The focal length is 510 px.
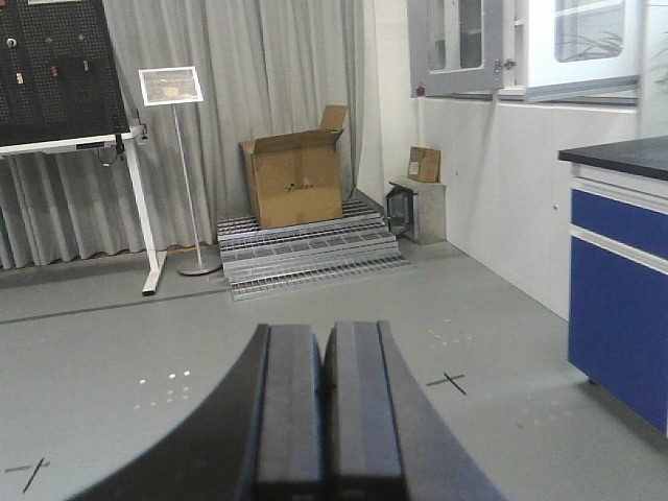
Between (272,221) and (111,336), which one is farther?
(272,221)

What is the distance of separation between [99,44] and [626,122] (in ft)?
7.36

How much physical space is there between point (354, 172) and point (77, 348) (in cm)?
208.1

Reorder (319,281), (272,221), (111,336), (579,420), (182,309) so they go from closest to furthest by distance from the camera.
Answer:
(579,420) < (111,336) < (182,309) < (319,281) < (272,221)

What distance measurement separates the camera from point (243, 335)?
2.22 m

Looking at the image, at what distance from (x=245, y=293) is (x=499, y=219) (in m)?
1.32

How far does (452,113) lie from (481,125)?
1.123ft

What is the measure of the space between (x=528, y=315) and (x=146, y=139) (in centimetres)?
238.1

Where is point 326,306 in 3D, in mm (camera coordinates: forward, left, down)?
(2443, -16, 377)

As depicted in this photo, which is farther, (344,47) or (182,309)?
(344,47)

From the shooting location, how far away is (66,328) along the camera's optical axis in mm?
2447

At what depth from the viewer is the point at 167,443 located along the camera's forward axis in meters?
0.07

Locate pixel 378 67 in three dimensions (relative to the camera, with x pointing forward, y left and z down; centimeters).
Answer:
(335.0, -36.0, -103.9)

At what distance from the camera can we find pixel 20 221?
3.21 metres

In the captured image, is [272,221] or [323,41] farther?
[323,41]

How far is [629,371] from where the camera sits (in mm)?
1417

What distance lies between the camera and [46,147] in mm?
2492

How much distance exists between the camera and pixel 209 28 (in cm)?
322.0

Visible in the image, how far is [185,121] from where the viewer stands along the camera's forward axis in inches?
127.87

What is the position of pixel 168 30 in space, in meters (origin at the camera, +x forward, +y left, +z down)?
(3.119, 0.930, -1.185)

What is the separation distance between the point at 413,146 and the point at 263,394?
10.730ft

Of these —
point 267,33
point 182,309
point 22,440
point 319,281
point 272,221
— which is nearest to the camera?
point 22,440

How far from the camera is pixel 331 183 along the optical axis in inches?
118.72
